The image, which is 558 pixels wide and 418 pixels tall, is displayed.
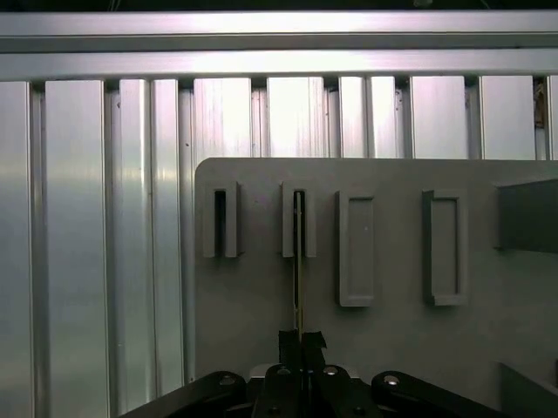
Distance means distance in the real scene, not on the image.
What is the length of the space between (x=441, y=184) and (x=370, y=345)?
0.093 m

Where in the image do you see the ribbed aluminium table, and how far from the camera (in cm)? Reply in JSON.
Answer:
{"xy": [88, 219], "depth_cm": 18.5}

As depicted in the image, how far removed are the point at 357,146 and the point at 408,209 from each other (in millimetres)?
44

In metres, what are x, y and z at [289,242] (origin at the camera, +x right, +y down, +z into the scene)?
(0.005, 0.013, 0.159)

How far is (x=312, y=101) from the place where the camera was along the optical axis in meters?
0.190

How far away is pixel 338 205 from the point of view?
0.173m

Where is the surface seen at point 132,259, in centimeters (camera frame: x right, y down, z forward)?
(-7.9, 2.5, 18.6)

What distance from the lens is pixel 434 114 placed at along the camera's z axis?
19.1 cm

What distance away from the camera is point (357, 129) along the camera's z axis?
19.0 cm

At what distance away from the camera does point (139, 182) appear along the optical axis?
18.7 cm

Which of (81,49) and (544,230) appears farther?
(81,49)

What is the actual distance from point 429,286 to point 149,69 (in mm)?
189

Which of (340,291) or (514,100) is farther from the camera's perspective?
(514,100)

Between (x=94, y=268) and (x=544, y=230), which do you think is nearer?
(x=544, y=230)

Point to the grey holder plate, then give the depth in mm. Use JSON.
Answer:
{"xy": [392, 349], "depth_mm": 180}

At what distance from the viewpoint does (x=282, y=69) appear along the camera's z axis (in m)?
0.189

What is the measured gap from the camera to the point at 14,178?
185 millimetres

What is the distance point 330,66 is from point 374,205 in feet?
0.265

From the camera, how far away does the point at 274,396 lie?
96 millimetres
